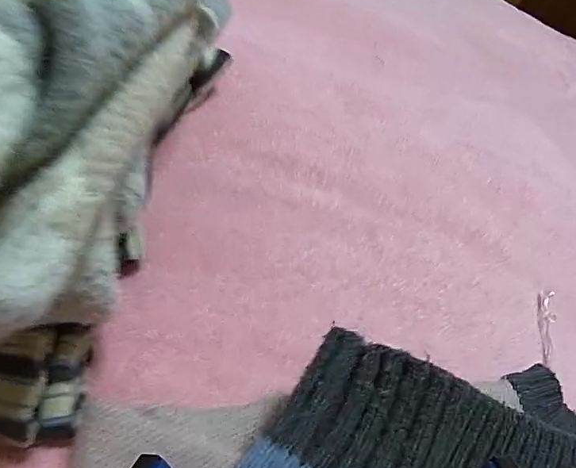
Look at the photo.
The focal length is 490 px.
Compute the depth difference, the surface at (513, 262) minus the surface at (241, 270).
6.9 cm
Compute the depth difference, the surface at (328, 216) minus the surface at (23, 220).
14.9 cm
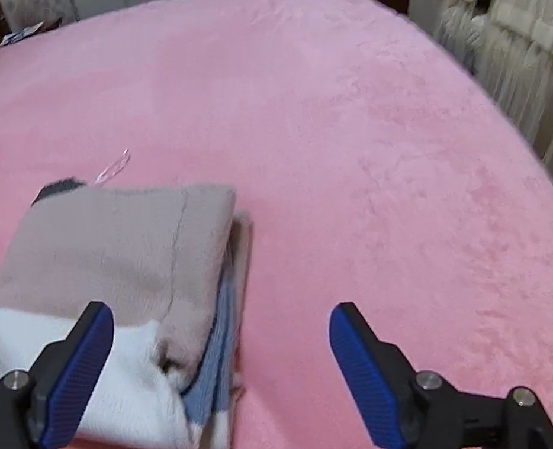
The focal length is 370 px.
Compute the depth difference, the surface at (102, 42) minus the surface at (144, 313).
65.8 cm
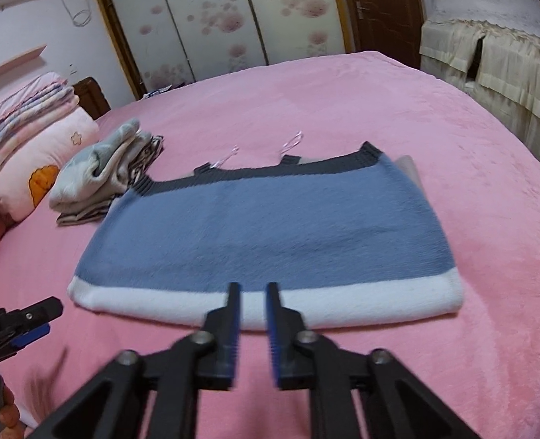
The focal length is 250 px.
Compute the depth difference, the surface at (146, 81) minus the surface at (187, 119).
127.4 cm
